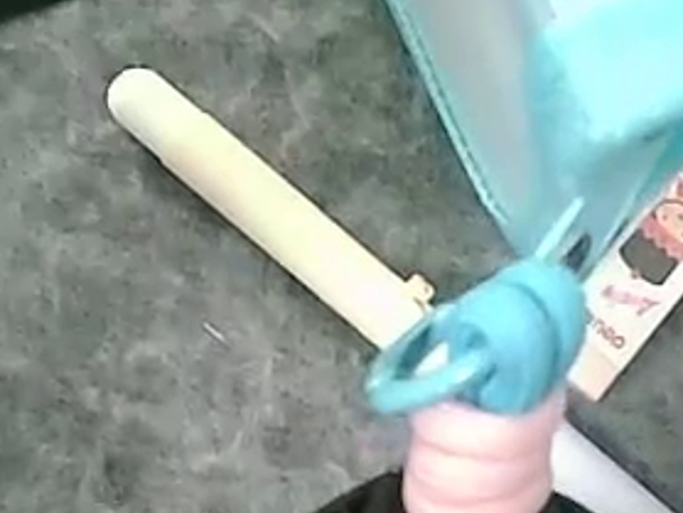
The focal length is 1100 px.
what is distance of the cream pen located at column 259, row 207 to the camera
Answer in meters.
0.210
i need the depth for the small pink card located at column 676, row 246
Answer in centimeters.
19.8
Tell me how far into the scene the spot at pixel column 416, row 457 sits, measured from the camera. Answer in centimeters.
12.5
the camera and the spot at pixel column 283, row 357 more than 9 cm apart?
yes
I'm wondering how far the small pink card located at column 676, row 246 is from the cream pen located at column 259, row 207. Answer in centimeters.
7.7
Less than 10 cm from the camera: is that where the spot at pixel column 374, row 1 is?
no
